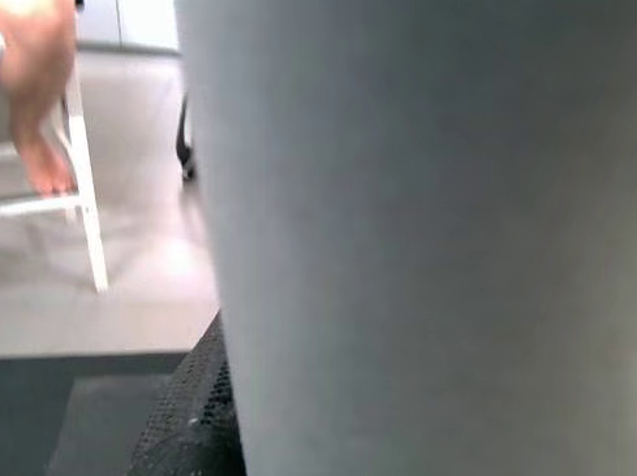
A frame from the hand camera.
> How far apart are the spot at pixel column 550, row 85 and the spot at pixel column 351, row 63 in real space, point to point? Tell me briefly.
That's roughly 1.6 centimetres.
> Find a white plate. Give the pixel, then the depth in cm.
I can't see the white plate here.
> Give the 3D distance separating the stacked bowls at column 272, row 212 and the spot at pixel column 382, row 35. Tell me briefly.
I can't see the stacked bowls here.
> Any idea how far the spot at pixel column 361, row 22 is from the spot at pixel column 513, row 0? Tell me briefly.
Looks like 1.1 centimetres.
